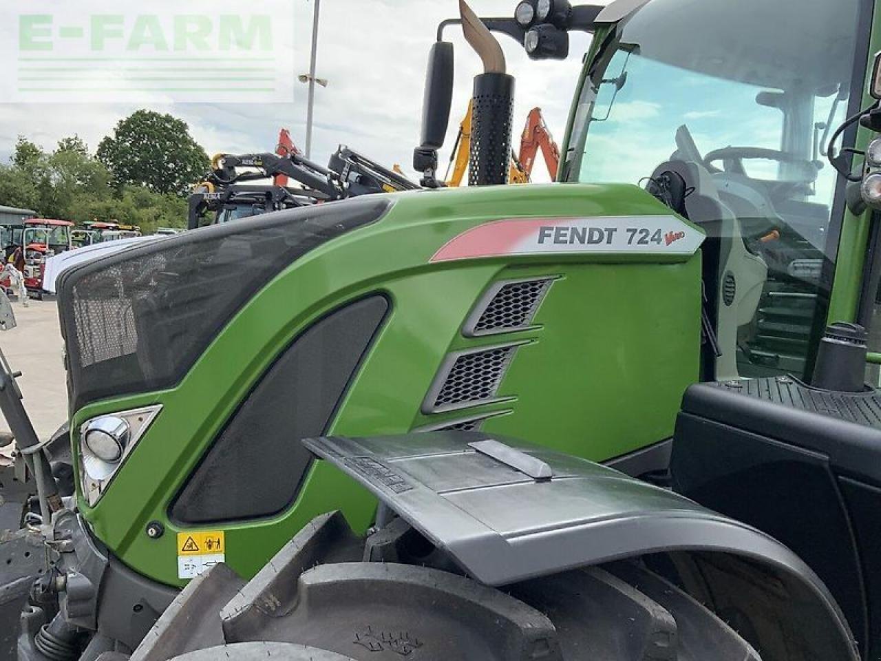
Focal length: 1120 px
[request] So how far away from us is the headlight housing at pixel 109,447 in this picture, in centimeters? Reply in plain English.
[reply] The estimated depth of the headlight housing at pixel 109,447 from the camera is 321.4 cm.
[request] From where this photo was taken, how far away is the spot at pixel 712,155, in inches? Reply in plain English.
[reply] The depth of the spot at pixel 712,155 is 149.9 in.
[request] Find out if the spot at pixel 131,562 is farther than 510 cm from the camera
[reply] no
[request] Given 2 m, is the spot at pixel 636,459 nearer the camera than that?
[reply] no
